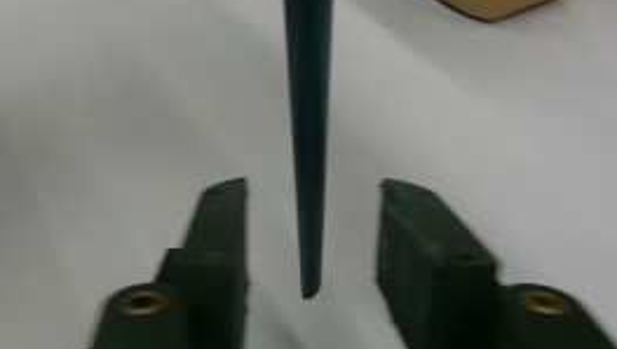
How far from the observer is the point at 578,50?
216mm

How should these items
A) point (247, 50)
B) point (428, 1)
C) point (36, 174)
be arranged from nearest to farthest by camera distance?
point (36, 174) < point (247, 50) < point (428, 1)

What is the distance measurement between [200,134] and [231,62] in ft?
0.137

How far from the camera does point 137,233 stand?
159mm

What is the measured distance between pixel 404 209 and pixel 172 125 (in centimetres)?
12.1

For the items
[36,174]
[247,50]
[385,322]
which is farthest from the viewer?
[247,50]

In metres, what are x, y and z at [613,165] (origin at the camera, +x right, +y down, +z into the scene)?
(0.102, -0.003, 0.178)

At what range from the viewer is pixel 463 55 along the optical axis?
0.702 feet

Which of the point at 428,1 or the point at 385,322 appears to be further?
the point at 428,1

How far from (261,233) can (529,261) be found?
3.16 inches

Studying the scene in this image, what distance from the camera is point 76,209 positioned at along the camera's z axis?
0.537 feet

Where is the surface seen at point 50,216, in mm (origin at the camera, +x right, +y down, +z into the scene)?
(-85, 14, 162)

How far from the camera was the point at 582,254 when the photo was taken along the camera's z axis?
0.513 feet

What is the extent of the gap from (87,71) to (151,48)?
0.093ft

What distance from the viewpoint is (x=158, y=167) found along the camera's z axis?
0.576 feet

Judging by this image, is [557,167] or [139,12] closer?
[557,167]

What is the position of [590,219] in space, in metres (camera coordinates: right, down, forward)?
(0.087, 0.014, 0.164)

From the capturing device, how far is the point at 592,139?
0.185m

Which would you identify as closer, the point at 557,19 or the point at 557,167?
the point at 557,167

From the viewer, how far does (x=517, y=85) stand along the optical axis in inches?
7.97

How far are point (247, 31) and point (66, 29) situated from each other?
83 mm

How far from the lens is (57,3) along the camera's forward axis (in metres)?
0.237

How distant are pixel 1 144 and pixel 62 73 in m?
0.041
